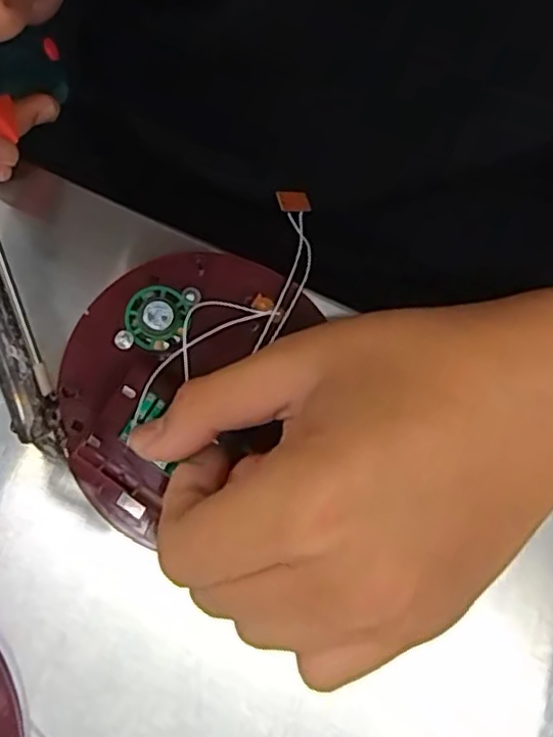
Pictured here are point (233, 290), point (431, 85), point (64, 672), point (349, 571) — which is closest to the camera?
point (349, 571)

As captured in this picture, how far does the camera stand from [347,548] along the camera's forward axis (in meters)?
0.182

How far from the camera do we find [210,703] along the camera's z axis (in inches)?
10.57

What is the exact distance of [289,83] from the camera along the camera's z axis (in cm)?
36.7

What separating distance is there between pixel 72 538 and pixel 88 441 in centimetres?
4.1

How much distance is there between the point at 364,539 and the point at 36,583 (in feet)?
0.472

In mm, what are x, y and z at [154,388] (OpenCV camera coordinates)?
(-49, 7, 256)

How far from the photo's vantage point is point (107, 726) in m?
0.261

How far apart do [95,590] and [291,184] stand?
24.2 centimetres

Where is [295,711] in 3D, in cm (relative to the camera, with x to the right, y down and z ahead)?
(0.3, 12.1, 27.4)

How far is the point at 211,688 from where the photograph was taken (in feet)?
0.881

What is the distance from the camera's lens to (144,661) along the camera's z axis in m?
0.265

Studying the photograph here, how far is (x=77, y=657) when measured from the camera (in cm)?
26.1

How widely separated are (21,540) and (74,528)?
0.021 m

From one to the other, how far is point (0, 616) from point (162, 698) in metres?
0.067

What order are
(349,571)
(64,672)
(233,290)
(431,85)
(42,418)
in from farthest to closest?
(431,85), (233,290), (64,672), (42,418), (349,571)

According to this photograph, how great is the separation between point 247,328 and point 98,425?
0.238ft

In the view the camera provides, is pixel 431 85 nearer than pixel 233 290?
No

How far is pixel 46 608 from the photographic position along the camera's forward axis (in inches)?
10.25

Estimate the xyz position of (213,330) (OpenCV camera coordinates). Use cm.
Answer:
(-2.8, -1.7, 27.3)

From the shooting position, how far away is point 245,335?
27.4 centimetres

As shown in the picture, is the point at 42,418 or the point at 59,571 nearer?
the point at 42,418

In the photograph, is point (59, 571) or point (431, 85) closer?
point (59, 571)
